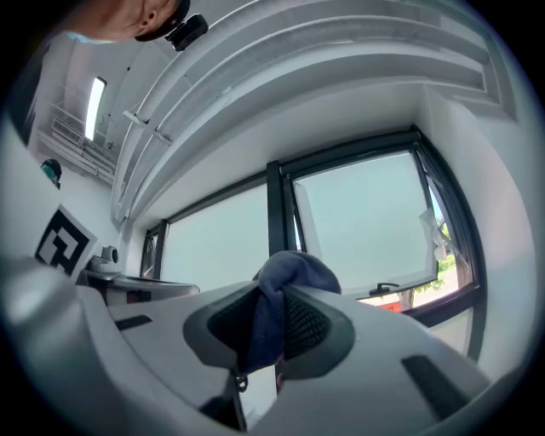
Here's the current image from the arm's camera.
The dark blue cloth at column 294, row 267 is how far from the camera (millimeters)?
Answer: About 112 millimeters
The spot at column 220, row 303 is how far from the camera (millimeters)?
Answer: About 67 millimeters
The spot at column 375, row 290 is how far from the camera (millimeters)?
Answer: About 560 millimeters
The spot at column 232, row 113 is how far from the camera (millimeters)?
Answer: About 566 millimeters
